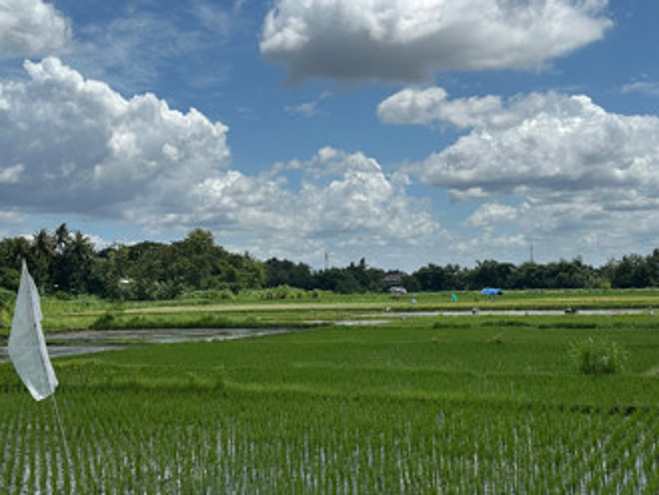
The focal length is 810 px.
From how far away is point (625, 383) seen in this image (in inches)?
622

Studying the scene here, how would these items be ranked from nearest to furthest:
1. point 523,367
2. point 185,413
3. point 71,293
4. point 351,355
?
point 185,413 → point 523,367 → point 351,355 → point 71,293

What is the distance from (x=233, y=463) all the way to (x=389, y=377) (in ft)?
26.4

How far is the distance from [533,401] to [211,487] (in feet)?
22.7

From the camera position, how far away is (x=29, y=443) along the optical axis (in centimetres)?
1110

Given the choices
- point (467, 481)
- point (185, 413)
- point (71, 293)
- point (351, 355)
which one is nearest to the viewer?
point (467, 481)

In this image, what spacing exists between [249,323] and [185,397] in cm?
2573

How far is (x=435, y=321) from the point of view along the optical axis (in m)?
38.1

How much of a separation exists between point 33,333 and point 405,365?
520 inches

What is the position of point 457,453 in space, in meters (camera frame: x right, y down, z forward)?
(1.53, 2.44, 9.81)

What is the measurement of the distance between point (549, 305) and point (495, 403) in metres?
43.3

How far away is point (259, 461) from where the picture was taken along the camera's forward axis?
31.8 feet

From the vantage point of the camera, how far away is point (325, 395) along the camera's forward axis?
15.2 metres

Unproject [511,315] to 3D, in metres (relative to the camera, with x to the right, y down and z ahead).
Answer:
(9.49, 3.53, 42.51)

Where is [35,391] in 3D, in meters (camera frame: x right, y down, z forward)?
(-2.62, 1.28, 7.33)

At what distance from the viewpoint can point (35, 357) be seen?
24.2 ft

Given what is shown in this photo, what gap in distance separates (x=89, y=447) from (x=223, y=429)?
200 centimetres

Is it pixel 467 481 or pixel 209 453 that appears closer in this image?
pixel 467 481

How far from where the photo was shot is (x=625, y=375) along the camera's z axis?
680 inches

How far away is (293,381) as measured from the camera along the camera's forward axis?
1711cm

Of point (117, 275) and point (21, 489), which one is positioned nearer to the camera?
point (21, 489)

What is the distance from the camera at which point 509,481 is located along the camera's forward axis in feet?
27.6

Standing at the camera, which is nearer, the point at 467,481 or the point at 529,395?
the point at 467,481
